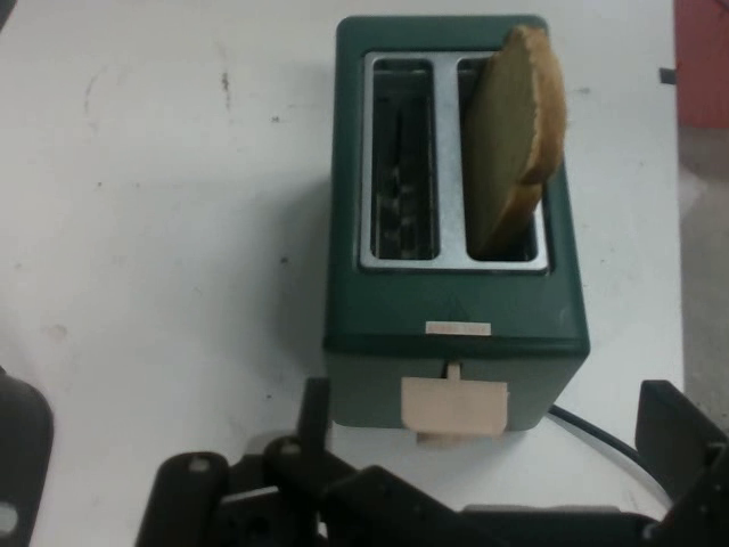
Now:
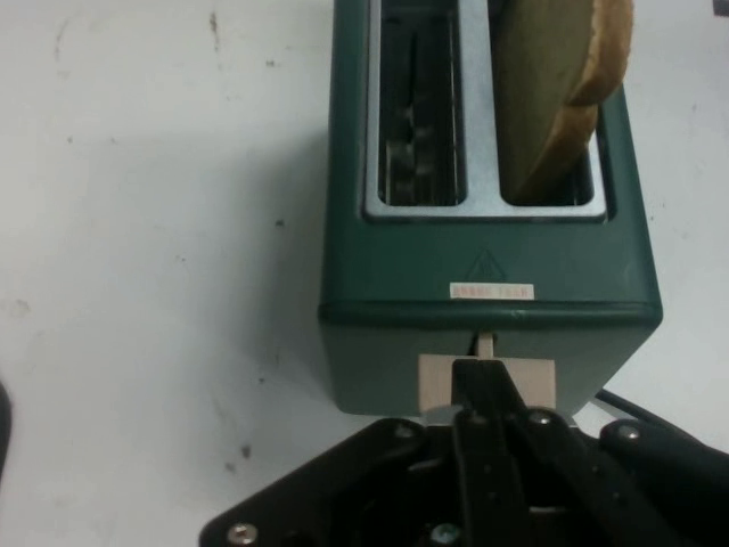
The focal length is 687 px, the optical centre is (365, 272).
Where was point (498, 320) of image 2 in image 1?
[463, 351]
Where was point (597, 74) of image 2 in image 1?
[538, 163]
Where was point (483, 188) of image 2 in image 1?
[453, 246]
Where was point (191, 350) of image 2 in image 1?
[207, 370]
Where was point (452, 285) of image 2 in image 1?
[428, 323]
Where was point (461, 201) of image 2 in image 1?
[436, 255]
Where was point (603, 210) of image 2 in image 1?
[545, 265]
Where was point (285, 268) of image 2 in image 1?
[288, 299]
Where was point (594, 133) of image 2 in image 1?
[539, 204]
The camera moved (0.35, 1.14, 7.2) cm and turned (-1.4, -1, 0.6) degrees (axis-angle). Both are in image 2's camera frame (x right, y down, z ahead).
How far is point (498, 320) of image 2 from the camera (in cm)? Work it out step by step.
In image 1: (463, 351)
Lens distortion: small
Corrected for the turn = (463, 351) rotated by (1.4, 1, -0.6) degrees = (476, 333)
Disparity in x = 476 - 498 = -22 px
Pixels from centre = 476 - 365 = 111 px
Depth = (focal length * move right - pixels from centre * move ahead) / disparity = (687 * 0.35 - 111 * 7.2) / (-22) = (240.45 - 799.2) / (-22) = -558.75 / (-22) = 25.4 cm
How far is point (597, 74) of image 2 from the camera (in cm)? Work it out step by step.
In image 1: (538, 163)
Lens distortion: small
Corrected for the turn = (538, 163) rotated by (1.4, 1, -0.6) degrees = (550, 143)
Disparity in y = 143 - 74 = 69 px
Pixels from centre = 143 - 272 = -129 px
Depth = (focal length * move down - pixels from centre * move ahead) / disparity = (687 * 1.14 - (-129) * 7.2) / 69 = (783.18 - (-928.8)) / 69 = 1711.98 / 69 = 24.8 cm
